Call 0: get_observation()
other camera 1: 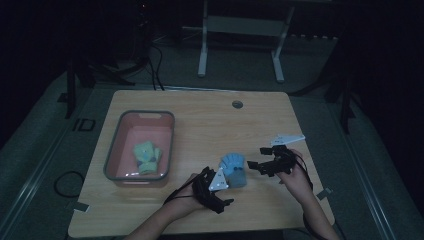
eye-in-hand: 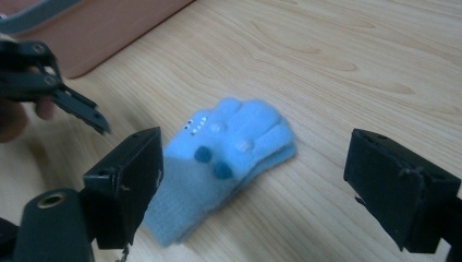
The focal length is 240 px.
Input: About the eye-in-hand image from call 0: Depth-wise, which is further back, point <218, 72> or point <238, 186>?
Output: point <218, 72>
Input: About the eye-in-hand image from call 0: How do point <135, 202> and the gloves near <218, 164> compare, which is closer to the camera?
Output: point <135, 202>
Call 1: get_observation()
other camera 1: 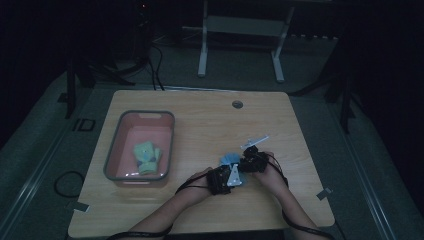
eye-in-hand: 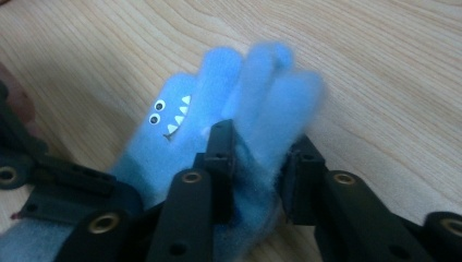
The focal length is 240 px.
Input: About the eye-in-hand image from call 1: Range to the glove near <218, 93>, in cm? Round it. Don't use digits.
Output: ten centimetres
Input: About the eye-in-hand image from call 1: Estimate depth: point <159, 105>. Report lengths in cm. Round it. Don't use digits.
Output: eleven centimetres
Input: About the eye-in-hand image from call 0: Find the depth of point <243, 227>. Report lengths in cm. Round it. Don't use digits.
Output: seventeen centimetres
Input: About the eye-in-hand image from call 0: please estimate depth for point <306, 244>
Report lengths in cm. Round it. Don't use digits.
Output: sixteen centimetres
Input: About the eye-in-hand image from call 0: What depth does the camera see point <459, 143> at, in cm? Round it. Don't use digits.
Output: seventeen centimetres
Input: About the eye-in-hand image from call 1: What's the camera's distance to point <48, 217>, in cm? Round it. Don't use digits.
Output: nine centimetres
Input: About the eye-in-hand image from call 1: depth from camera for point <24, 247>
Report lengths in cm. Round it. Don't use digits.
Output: eight centimetres
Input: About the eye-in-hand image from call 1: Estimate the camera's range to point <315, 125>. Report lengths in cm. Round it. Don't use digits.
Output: eleven centimetres
